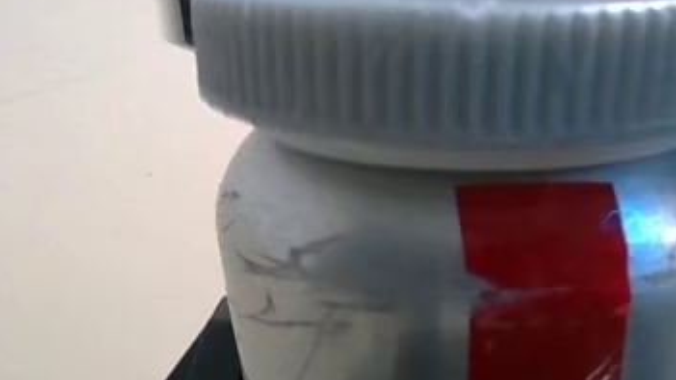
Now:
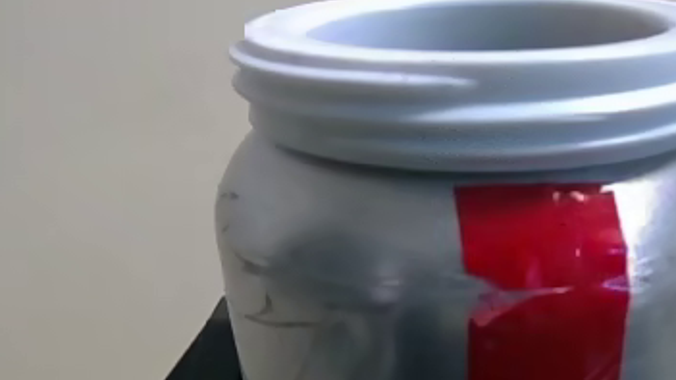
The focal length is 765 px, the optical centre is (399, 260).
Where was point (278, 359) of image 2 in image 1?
on the gripper
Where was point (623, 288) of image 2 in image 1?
moved
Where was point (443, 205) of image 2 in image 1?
moved
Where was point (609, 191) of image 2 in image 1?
moved
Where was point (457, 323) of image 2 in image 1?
moved
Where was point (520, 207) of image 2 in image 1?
moved
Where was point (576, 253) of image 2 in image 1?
moved
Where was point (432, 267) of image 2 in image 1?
moved
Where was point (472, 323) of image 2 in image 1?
moved
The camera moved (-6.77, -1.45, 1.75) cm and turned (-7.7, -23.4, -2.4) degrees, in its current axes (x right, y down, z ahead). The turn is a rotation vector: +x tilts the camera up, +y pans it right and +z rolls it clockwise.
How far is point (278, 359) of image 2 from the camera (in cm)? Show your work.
Same point in image 1: it moves with the camera, so can't triangulate
Estimated depth ≈ 7.2 cm
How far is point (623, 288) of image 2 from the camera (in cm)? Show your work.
Same point in image 1: it moved, so can't triangulate
Estimated depth ≈ 6.3 cm
